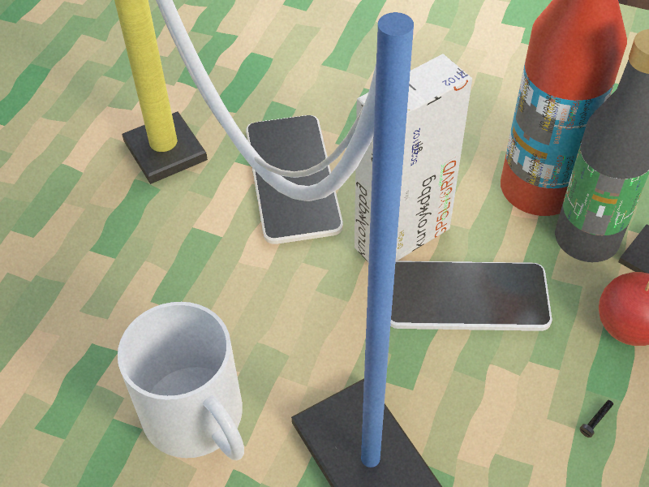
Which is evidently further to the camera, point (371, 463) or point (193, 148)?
point (193, 148)

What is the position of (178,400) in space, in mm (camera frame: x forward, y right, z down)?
(647, -103, 111)

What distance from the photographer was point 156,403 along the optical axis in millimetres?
652

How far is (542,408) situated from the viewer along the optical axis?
2.440ft

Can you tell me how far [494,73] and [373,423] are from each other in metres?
0.486

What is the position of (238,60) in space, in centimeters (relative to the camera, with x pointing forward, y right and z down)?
(100.4, -9.5, -20.1)

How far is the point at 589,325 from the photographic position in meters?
0.791

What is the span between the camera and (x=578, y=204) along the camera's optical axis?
78.6 cm

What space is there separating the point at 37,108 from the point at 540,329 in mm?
563

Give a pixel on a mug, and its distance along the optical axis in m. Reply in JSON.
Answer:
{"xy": [181, 365], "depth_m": 0.762}

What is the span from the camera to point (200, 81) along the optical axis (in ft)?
2.197

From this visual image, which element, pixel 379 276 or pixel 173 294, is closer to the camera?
pixel 379 276

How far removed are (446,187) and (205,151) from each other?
0.860 ft

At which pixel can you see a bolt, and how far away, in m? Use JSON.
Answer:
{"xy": [595, 420], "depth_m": 0.728}

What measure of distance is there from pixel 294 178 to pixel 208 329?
0.228 m

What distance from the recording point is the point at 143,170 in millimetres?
894

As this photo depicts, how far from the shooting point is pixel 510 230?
855 mm

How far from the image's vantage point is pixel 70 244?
85.3cm

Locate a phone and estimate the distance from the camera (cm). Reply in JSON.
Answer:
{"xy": [293, 153], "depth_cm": 90.7}

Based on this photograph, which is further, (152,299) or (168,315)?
(152,299)
